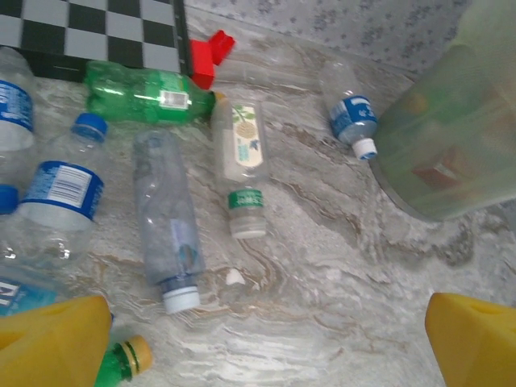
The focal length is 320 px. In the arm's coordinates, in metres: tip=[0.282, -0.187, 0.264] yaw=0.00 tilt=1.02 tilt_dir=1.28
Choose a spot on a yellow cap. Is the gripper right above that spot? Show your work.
Yellow cap: pixel (139, 352)
Going straight down, the gripper lands at: (152, 348)
Offset right in the image: about -0.015 m
Offset up in the image: about -0.004 m
Image right, in the arm's axes = (cos(yaw), sin(yaw)) = (cos(0.00), sin(0.00)) = (1.000, 0.000)
Image up, in the arm's axes = (-sin(yaw), cos(yaw)) = (0.000, 1.000)
Move = offset right * image right + offset up * image up = -0.015 * (1.000, 0.000) + (-0.004) * (0.000, 1.000) = (-0.015, -0.004) m
New position = tip + move = (0.282, -0.187) + (-0.015, -0.004) = (0.267, -0.191) m
Length of the move = sqrt((-0.015)^2 + (-0.004)^2) = 0.016 m
Lined up (within 0.02 m)? 0.016 < 0.02, so yes
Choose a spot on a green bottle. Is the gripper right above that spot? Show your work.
Green bottle: pixel (149, 96)
Going straight down, the gripper lands at: (152, 348)
Offset right in the image: about -0.052 m
Offset up in the image: about 0.240 m
Image right, in the arm's axes = (cos(yaw), sin(yaw)) = (cos(0.00), sin(0.00)) = (1.000, 0.000)
Image up, in the arm's axes = (-sin(yaw), cos(yaw)) = (0.000, 1.000)
Move = offset right * image right + offset up * image up = -0.052 * (1.000, 0.000) + 0.240 * (0.000, 1.000) = (-0.052, 0.240) m
New position = tip + move = (0.282, -0.187) + (-0.052, 0.240) = (0.230, 0.053) m
Length of the move = sqrt((-0.052)^2 + 0.240^2) = 0.246 m
Lined up (within 0.02 m)? 0.246 >= 0.02, so no
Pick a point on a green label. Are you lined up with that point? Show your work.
Green label: pixel (244, 197)
Going straight down, the gripper lands at: (152, 348)
Offset right in the image: about 0.067 m
Offset up in the image: about 0.151 m
Image right, in the arm's axes = (cos(yaw), sin(yaw)) = (cos(0.00), sin(0.00)) = (1.000, 0.000)
Image up, in the arm's axes = (-sin(yaw), cos(yaw)) = (0.000, 1.000)
Move = offset right * image right + offset up * image up = 0.067 * (1.000, 0.000) + 0.151 * (0.000, 1.000) = (0.067, 0.151) m
New position = tip + move = (0.282, -0.187) + (0.067, 0.151) = (0.349, -0.036) m
Length of the move = sqrt(0.067^2 + 0.151^2) = 0.165 m
Lined up (within 0.02 m)? 0.165 >= 0.02, so no
